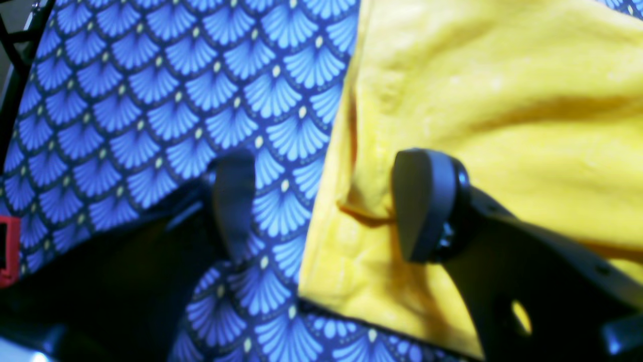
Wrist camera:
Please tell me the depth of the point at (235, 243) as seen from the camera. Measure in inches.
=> The camera is 3.5 in from the point at (235, 243).
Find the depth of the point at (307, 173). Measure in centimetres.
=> Roughly 14.2 cm from the viewpoint.
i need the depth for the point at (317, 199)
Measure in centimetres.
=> Approximately 13.6 cm.
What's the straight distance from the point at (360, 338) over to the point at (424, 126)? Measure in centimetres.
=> Close to 10.1 cm.
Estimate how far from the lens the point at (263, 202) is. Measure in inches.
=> 5.6 in from the camera.
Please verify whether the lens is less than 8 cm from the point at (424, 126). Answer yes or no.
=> No.
